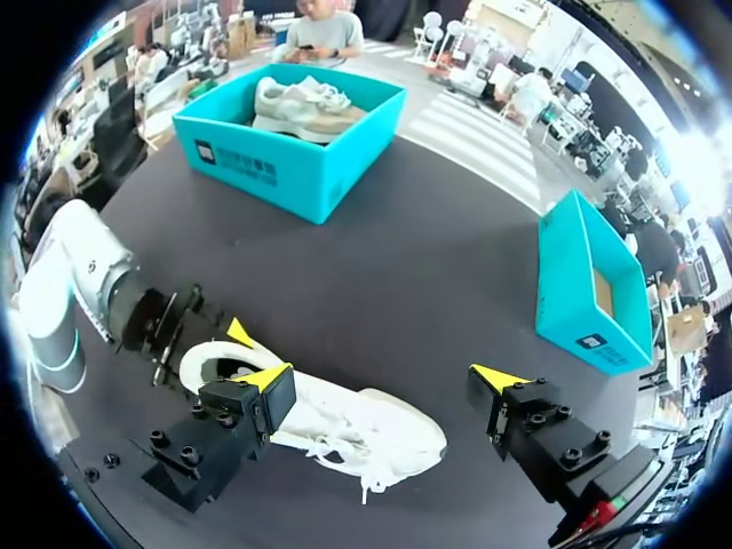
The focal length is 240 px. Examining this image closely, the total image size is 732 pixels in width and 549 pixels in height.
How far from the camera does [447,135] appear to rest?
2018 millimetres

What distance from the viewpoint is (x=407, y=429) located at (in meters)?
0.204

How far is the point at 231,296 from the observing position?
0.285m

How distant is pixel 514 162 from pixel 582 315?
8.489ft

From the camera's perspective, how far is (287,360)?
0.891 feet

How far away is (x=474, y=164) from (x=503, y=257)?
189.9 centimetres

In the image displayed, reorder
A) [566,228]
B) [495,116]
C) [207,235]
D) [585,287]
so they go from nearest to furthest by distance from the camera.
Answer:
[585,287] < [207,235] < [566,228] < [495,116]

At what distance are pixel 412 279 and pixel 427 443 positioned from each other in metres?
0.226

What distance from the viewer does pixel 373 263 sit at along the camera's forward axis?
0.351 m

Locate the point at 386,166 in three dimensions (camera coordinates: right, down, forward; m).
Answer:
(0.008, -0.231, 0.445)

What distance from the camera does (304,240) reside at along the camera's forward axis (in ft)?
1.123

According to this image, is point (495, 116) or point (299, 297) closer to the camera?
point (299, 297)

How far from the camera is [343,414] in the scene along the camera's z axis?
0.620 ft

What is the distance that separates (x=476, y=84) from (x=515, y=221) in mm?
4061

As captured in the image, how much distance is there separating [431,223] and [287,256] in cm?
24.6

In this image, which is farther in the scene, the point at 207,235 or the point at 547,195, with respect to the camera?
the point at 547,195

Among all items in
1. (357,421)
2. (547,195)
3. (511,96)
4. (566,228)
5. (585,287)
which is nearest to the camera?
(357,421)

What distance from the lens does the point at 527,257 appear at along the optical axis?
0.433 metres

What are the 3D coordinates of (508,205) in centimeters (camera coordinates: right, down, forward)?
(29.5, -17.8, 48.8)

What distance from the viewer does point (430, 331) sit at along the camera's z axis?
12.91 inches

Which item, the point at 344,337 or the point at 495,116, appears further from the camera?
the point at 495,116

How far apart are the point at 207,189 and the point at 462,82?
425.4 cm

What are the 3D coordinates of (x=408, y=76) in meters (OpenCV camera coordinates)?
(0.415, -3.175, 2.701)
